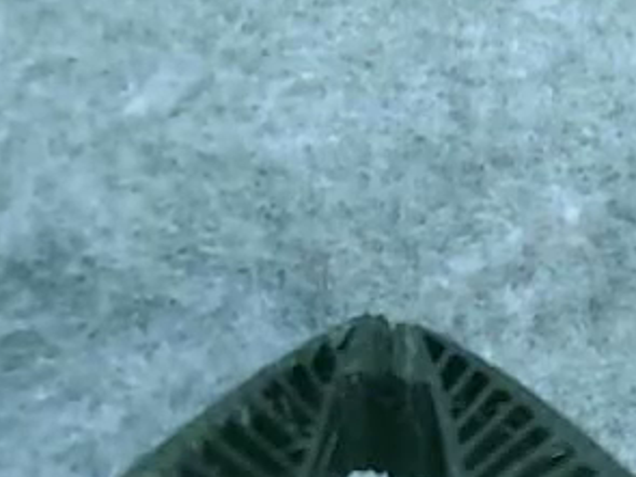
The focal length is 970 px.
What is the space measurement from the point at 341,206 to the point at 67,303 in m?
0.040

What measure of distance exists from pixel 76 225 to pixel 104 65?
0.024 metres

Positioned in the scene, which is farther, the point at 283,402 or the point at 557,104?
the point at 557,104

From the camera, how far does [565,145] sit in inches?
5.97

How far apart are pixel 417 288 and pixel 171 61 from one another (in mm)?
50

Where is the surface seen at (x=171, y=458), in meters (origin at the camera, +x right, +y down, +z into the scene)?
(-0.014, 0.022, 0.102)

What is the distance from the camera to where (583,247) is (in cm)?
14.9

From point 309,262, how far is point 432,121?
2.9 centimetres

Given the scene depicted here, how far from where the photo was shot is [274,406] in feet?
0.366

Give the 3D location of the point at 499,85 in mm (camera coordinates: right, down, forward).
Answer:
(29, -24, 152)

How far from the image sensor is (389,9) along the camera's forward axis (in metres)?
0.153

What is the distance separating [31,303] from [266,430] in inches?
1.98

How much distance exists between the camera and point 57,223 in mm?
145

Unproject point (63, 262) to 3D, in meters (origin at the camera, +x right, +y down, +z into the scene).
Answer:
(-0.035, 0.003, 0.144)

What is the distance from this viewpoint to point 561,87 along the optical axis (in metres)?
0.153

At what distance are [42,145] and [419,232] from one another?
0.184ft

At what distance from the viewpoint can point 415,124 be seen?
150mm

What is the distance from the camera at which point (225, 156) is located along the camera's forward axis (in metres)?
0.148

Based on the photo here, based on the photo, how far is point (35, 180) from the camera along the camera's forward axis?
5.74 inches

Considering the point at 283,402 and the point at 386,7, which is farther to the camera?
the point at 386,7

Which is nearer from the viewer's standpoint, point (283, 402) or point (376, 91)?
point (283, 402)
